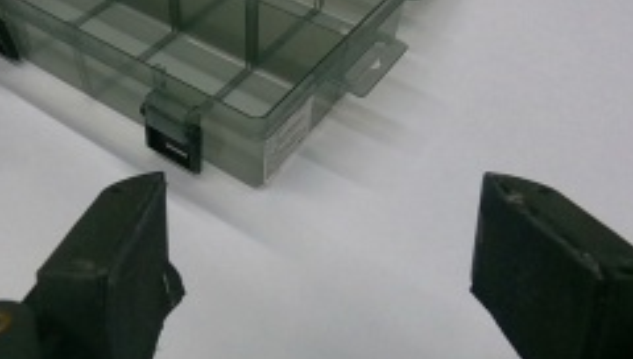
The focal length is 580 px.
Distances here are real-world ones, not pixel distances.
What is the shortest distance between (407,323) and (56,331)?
15.5 cm

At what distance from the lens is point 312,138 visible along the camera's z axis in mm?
258

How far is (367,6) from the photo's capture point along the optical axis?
0.303m

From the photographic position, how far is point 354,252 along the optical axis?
0.729 ft

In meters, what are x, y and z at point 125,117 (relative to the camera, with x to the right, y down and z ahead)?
(-0.088, -0.028, 0.256)

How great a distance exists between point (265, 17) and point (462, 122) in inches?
4.08

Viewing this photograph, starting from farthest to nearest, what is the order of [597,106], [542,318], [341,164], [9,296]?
[597,106]
[341,164]
[9,296]
[542,318]

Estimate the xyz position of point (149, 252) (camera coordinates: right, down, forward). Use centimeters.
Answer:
(-2.5, 1.1, 8.3)

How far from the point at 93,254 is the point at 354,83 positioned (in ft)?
0.580

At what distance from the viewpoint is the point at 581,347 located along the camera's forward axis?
0.075 m

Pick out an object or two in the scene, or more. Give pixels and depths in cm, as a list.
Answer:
- box (204,9): 27.5 cm

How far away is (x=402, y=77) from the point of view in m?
0.291

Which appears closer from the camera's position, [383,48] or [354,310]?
[354,310]

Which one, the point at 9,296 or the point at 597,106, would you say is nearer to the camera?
the point at 9,296

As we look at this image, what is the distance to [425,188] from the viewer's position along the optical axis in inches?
9.67

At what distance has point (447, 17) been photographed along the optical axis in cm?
32.8

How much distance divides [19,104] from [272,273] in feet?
0.480

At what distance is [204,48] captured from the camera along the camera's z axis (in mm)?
290
